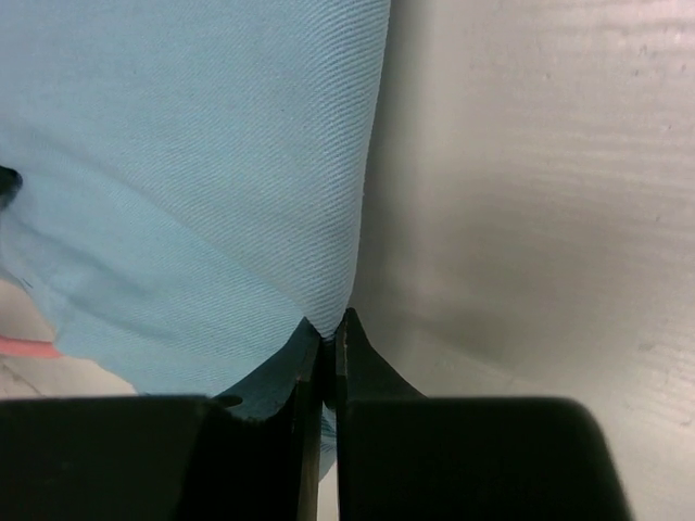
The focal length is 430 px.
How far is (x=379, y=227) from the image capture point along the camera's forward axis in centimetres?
15.7

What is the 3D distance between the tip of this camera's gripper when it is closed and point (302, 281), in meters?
0.021

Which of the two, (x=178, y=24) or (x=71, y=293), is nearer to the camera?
(x=178, y=24)

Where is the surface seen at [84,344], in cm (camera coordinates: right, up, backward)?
(-15.4, -4.7, -24.6)

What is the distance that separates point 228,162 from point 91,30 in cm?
9.3

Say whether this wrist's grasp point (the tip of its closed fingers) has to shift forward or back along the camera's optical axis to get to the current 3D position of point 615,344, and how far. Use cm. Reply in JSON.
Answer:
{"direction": "back", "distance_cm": 2.1}

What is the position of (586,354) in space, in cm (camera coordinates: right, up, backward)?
(7.4, -2.8, -13.4)

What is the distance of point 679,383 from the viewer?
0.123m

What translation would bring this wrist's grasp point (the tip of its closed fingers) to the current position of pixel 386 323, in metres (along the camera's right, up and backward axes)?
(0.019, -0.004, -0.019)

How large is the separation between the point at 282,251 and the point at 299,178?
25mm

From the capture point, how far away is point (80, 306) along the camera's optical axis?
240 millimetres

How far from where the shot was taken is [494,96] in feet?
0.416

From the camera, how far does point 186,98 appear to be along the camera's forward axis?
163 millimetres

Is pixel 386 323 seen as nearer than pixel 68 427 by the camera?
No

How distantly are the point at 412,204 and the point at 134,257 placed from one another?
5.43 inches

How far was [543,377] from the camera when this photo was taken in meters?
0.142

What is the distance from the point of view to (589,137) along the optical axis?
11.8cm

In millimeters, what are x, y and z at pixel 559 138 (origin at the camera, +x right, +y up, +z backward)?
(60, 36, -121)

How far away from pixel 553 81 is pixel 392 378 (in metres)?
0.094

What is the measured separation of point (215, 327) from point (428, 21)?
142 millimetres

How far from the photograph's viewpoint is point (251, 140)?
0.150 meters

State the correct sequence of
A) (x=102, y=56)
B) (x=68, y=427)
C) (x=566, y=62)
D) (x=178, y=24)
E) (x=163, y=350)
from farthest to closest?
1. (x=163, y=350)
2. (x=102, y=56)
3. (x=178, y=24)
4. (x=566, y=62)
5. (x=68, y=427)

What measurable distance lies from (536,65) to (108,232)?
199 mm

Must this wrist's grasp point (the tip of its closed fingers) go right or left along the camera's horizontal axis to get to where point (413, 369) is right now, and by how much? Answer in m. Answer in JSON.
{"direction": "right", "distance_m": 0.030}

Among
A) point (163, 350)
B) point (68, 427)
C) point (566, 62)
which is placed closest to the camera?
point (68, 427)

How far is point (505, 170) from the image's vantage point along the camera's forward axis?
0.430ft

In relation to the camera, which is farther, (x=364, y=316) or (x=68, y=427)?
(x=364, y=316)
